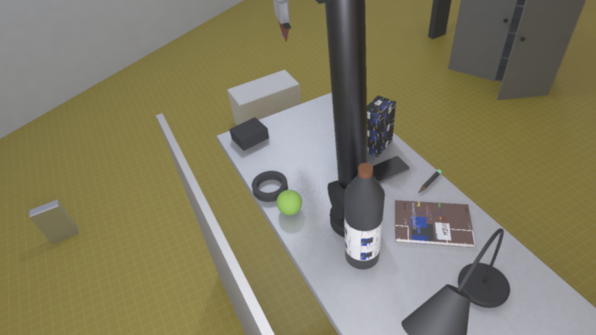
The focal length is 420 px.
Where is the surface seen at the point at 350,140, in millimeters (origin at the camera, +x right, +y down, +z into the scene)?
(118, -61, 939)

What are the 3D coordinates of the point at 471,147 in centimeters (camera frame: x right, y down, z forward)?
(101.5, -11.5, 246.6)

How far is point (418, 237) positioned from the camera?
1.092m

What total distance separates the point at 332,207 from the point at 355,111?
320mm

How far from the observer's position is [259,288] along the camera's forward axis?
6.289ft

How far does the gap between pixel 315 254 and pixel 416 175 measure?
407 mm

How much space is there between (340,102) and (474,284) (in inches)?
20.83

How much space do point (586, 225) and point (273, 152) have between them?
1.622 meters

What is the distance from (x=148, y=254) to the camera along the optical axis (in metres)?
2.106

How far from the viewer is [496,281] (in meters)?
0.980

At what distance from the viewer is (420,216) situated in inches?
44.89

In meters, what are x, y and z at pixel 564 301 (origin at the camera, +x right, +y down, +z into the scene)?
(0.604, 0.303, 0.951)

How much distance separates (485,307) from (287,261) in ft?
3.835

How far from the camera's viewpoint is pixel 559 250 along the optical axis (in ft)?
6.322

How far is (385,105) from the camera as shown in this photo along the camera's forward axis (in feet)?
4.174

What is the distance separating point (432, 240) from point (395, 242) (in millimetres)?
93

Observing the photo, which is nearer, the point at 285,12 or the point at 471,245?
the point at 471,245

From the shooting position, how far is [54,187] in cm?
251.1

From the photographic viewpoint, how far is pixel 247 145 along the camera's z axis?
4.622 feet
